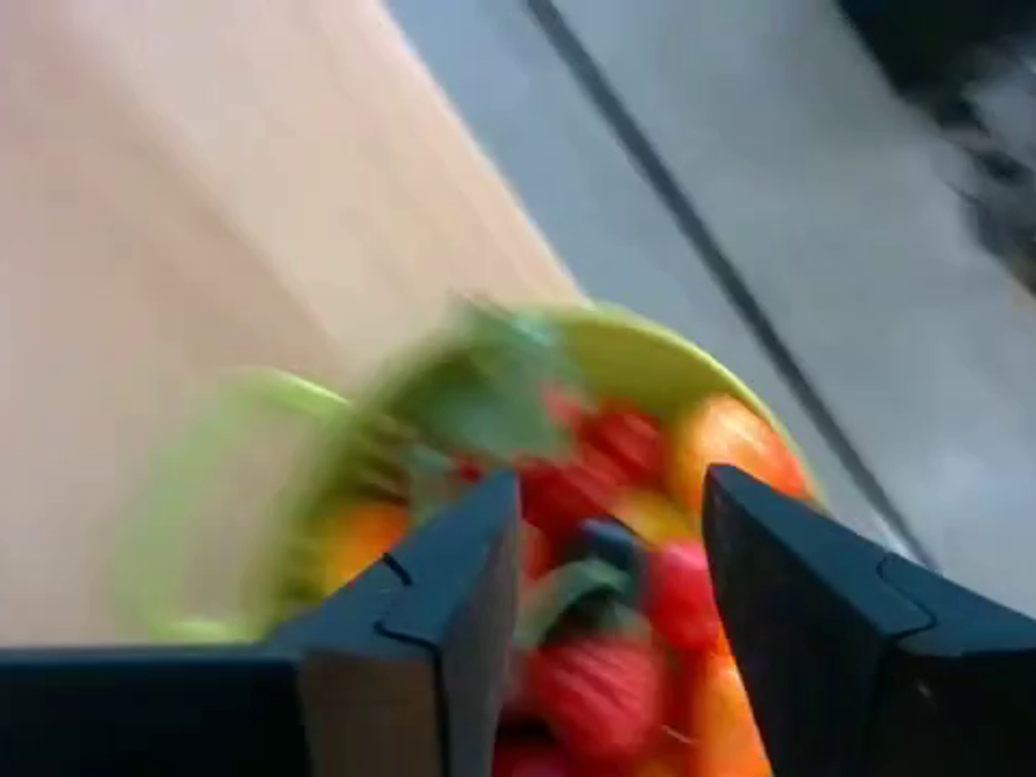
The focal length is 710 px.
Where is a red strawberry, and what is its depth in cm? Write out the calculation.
Position in the image: (594, 676)
Edge pixels: (532, 698), (661, 698)
Span in pixels = 661 - 532 = 129 px
Real span ≈ 2.8 cm
Distance from the camera = focal length × real span / span in pixels = 710 × 2.8 / 129 = 15.4 cm
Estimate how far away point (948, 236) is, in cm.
225.9
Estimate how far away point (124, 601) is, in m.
0.172
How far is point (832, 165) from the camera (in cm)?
204.9
